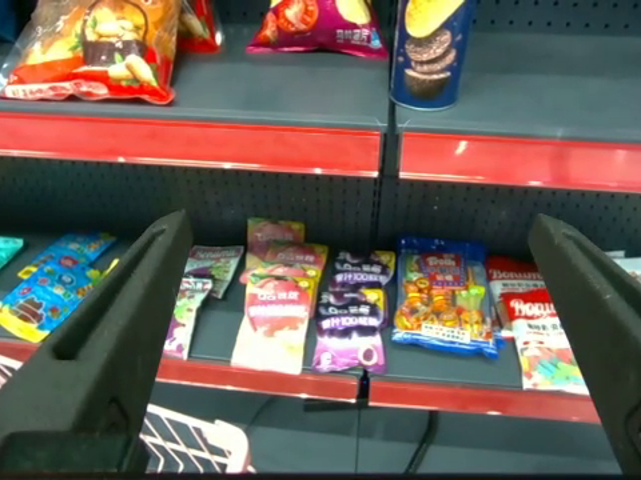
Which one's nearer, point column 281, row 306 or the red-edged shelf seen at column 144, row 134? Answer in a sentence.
The red-edged shelf seen at column 144, row 134 is nearer.

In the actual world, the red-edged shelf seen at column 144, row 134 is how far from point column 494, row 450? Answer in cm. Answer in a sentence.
I get 94.2 centimeters.

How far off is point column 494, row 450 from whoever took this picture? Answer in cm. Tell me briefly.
About 92.9 centimeters.

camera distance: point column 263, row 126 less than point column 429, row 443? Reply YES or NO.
YES

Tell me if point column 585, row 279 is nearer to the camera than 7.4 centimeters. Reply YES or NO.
NO

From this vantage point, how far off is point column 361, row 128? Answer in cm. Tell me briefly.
Depth: 37.3 centimeters.

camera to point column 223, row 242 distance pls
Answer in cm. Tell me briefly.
Roughly 89.3 centimeters.

